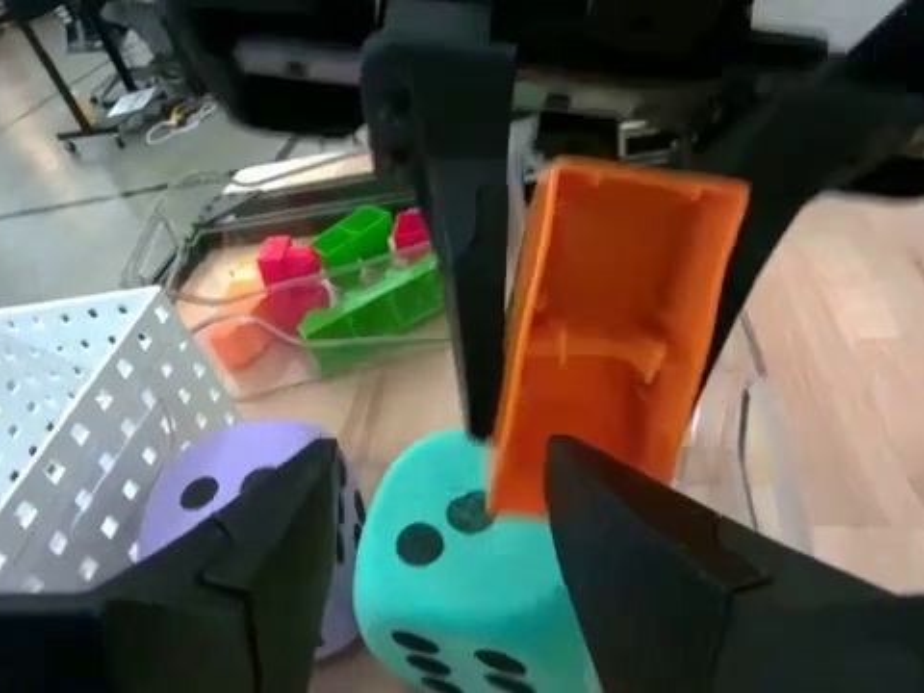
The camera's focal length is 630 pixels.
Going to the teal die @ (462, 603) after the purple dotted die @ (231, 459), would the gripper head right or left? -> right
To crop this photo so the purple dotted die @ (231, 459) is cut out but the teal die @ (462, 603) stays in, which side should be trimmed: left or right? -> left
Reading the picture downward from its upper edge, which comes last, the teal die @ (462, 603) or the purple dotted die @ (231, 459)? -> the teal die
